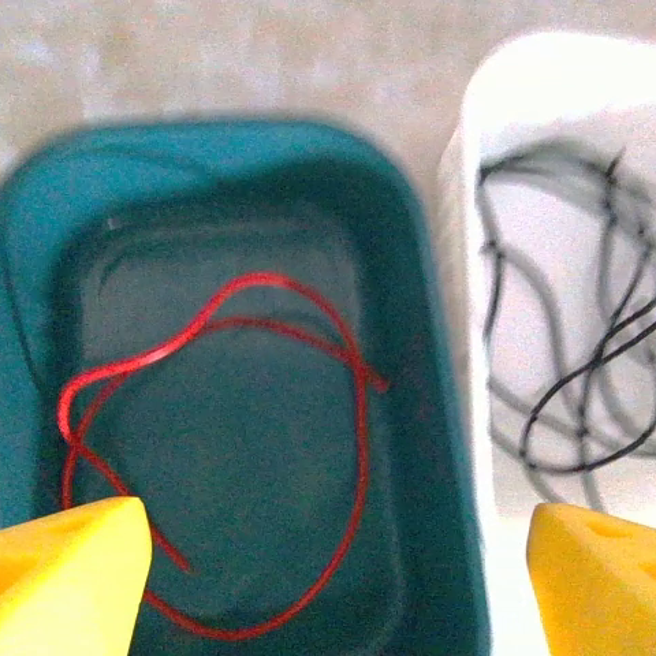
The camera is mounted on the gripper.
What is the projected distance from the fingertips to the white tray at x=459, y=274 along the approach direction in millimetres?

137 millimeters

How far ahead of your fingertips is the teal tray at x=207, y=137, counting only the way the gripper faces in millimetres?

148 millimeters

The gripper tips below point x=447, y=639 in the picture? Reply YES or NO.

NO

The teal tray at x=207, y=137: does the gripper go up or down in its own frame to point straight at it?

up

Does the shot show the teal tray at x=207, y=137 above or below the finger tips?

above

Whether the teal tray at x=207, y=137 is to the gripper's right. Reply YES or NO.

NO

